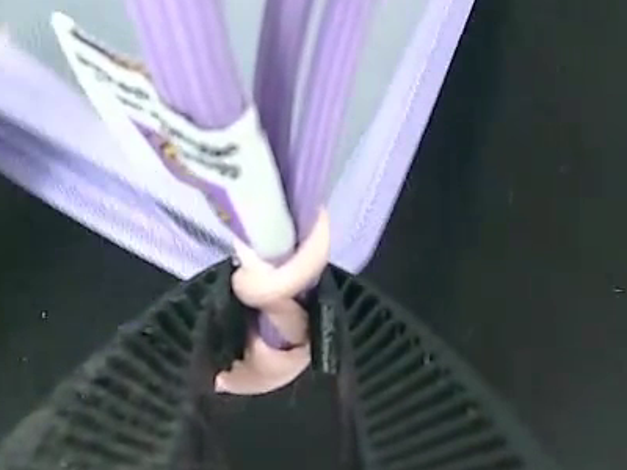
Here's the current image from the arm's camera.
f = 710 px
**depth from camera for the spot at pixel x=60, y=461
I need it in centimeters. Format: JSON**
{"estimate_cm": 8.7}

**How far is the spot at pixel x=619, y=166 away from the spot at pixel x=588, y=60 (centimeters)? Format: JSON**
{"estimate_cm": 4.9}

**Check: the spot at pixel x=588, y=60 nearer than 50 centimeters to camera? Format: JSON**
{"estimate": true}

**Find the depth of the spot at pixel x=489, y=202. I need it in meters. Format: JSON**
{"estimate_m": 0.294}

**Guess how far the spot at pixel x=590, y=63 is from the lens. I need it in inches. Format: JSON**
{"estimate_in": 12.0}

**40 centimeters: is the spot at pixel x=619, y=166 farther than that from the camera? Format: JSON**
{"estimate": false}

